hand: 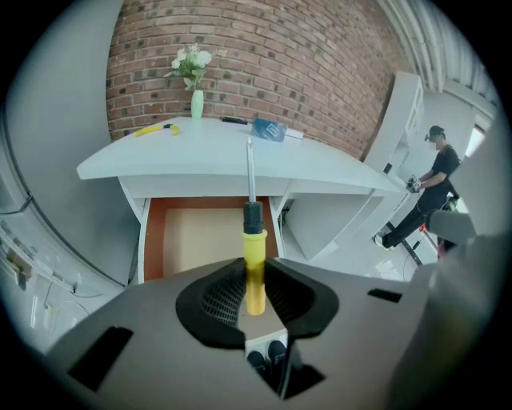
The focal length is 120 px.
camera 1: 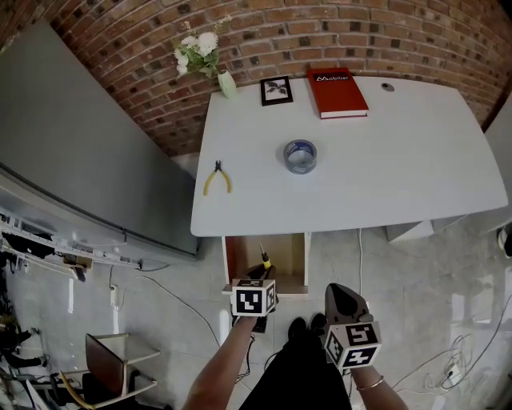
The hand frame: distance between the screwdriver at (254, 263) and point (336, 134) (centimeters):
116
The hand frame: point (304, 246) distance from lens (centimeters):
88
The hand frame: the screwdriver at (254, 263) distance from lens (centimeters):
10
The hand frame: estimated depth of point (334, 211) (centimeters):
65
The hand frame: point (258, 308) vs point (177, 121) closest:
point (258, 308)
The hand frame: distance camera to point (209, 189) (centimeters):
20
